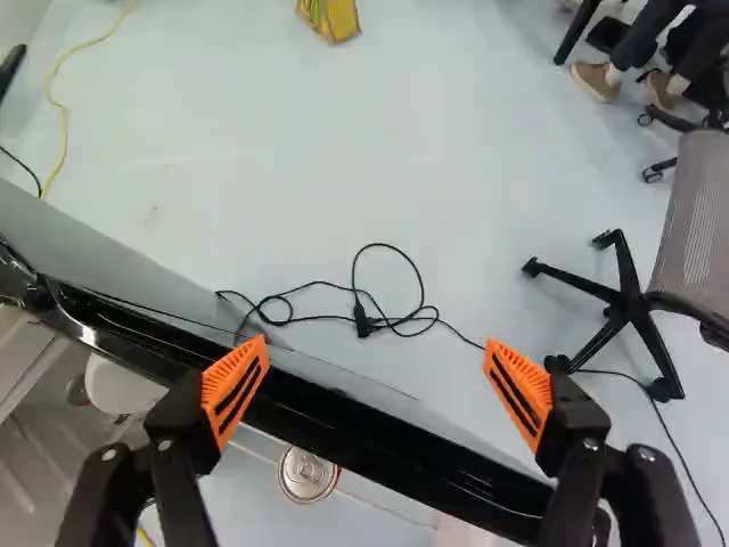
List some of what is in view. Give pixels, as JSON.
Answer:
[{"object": "office chair", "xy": [695, 227]}, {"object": "coiled cord", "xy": [394, 326]}]

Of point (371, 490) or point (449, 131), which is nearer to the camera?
point (371, 490)

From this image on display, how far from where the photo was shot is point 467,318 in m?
1.039

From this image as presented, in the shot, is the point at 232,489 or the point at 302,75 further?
the point at 302,75

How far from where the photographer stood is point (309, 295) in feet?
3.503

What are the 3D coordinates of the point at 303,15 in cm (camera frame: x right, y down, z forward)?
(-42.5, -160.3, 157.9)

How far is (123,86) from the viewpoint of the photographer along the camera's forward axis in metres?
1.449

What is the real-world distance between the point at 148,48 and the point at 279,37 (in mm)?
788

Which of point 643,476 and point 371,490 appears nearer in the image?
point 643,476

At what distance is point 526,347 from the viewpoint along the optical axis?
1.004 metres

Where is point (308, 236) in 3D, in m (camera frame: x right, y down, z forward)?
(-0.283, -0.206, 1.152)

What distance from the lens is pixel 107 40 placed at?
158.9 cm

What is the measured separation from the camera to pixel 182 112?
1379 millimetres

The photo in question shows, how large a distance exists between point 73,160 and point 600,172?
2557 millimetres

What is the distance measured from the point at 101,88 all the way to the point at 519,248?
2355mm

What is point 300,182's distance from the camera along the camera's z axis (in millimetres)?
1238

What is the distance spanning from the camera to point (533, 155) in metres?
1.285

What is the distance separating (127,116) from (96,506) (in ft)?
6.588
